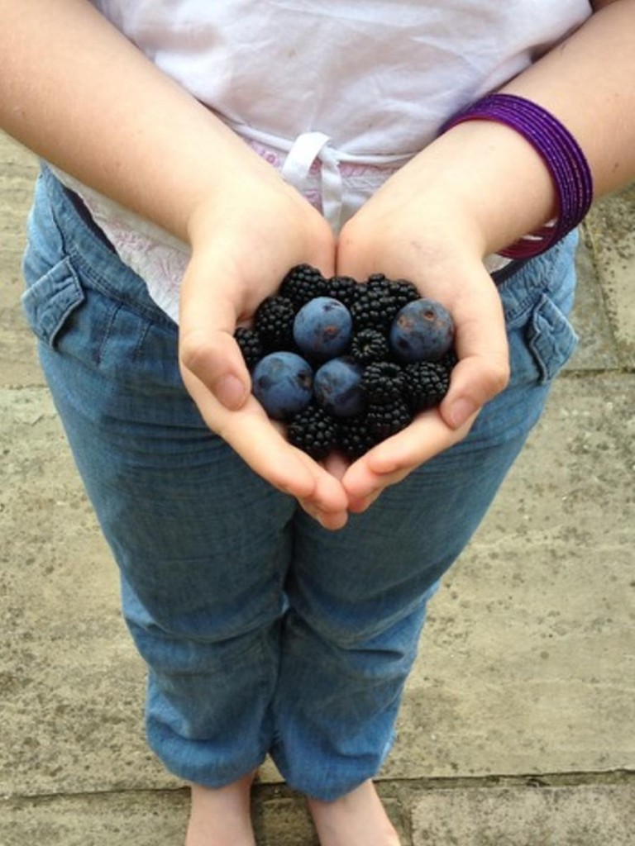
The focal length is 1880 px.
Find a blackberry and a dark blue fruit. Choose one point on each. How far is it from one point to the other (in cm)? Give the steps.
Blackberry: at (313, 432), depth ≈ 75.9 cm
Dark blue fruit: at (283, 384), depth ≈ 75.8 cm
Gap across the image ≈ 2.3 cm
Depth gap = 75.9 - 75.8 = 0.1 cm
Total distance = sqrt(gap across the image^2 + depth gap^2) = sqrt(2.3^2 + 0.1^2) = 2.3 cm
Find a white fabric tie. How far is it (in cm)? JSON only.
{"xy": [327, 172], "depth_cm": 79.9}
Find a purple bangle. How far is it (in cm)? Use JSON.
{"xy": [553, 159], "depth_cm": 78.8}
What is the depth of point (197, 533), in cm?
94.0
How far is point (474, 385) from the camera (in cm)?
74.0
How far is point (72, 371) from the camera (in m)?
0.885
